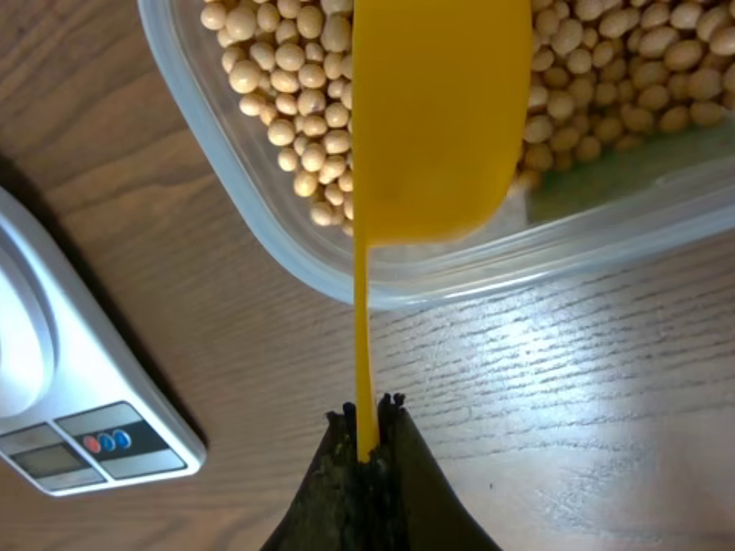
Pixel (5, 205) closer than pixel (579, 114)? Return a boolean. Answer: false
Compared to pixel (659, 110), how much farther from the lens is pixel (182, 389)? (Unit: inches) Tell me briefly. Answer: 5.9 in behind.
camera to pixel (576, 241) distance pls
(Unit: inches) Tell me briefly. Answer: Looks like 4.4 in.
